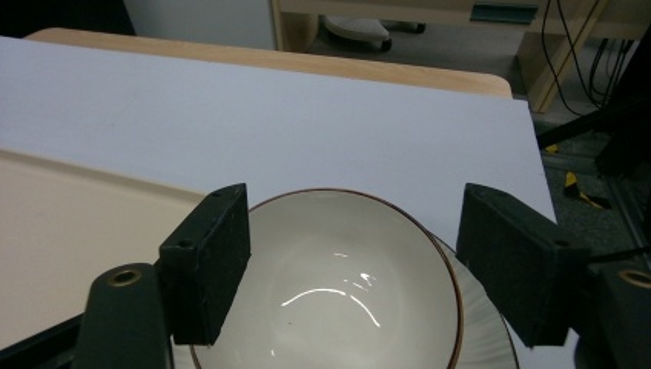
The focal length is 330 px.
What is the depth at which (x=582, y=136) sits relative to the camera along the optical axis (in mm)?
1308

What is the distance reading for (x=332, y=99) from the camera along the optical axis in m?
0.377

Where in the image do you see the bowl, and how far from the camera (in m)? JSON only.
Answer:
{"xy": [330, 283], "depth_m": 0.201}

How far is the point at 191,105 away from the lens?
1.226 ft

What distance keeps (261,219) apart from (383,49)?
170.4cm

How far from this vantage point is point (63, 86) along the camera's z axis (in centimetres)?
41.1

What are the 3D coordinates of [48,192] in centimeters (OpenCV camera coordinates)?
(-23.2, 0.6, 27.8)

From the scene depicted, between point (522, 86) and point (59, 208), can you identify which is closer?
point (59, 208)

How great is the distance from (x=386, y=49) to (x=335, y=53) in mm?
256

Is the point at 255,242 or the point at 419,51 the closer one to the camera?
the point at 255,242

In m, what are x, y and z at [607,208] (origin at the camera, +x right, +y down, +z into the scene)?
(0.911, 0.074, 1.063)

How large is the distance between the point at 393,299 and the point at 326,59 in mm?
382

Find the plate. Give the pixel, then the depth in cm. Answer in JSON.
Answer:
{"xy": [481, 339], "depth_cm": 17.5}

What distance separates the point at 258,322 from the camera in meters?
0.180

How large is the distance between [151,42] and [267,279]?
0.521 metres

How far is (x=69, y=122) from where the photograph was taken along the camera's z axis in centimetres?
35.6

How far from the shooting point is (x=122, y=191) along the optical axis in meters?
0.277

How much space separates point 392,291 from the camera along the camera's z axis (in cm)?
18.7
